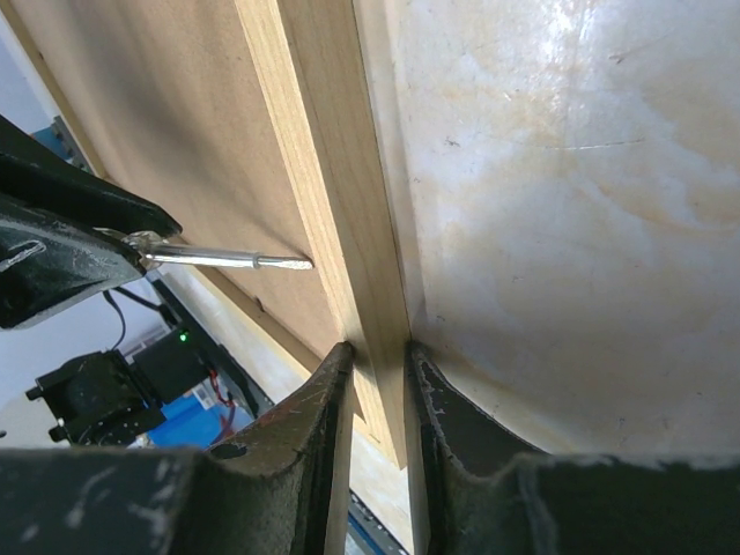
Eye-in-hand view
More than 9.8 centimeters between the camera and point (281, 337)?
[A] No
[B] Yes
B
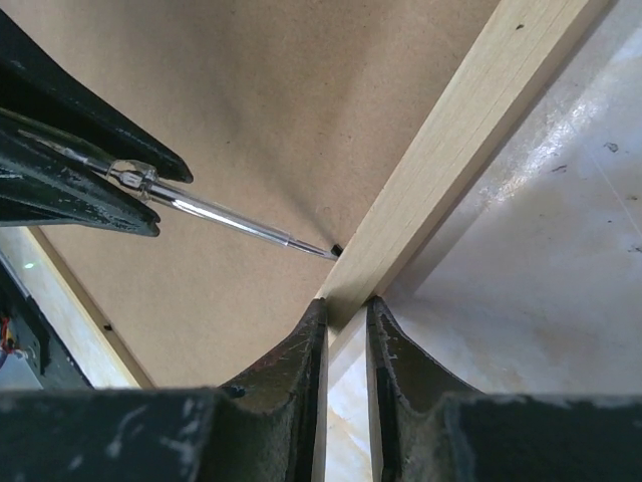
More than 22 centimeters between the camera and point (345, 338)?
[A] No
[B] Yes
A
